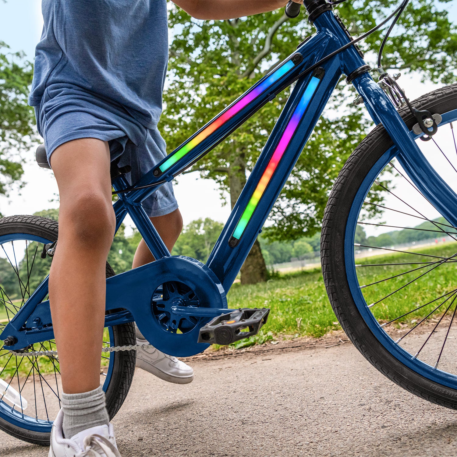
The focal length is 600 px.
What width must the gripper clear to close on the grey sock at (x=83, y=411)?
80 mm.
Quick one: depth of the bicycle chain at (x=103, y=349)?
1150 mm.
What would a ruler say the glowing light strip on down tube at (x=275, y=158) is, lengthwise?
346 mm.
